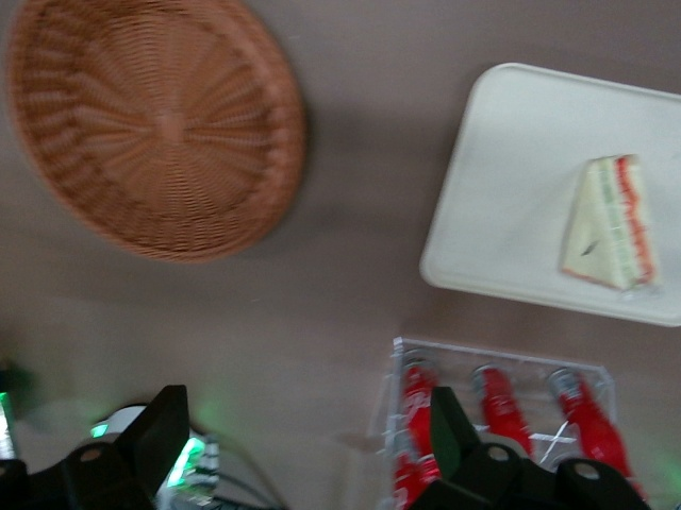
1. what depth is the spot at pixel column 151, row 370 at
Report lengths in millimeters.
Depth: 649mm.
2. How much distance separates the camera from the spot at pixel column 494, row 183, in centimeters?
Estimated at 47.1cm.
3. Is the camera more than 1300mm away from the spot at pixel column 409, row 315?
nope
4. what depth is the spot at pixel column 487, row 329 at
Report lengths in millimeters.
575mm from the camera.
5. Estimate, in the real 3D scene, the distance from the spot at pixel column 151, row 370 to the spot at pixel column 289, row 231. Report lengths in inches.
About 13.5in, straight-line.
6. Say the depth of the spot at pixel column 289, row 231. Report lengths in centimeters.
The depth is 51.6cm.
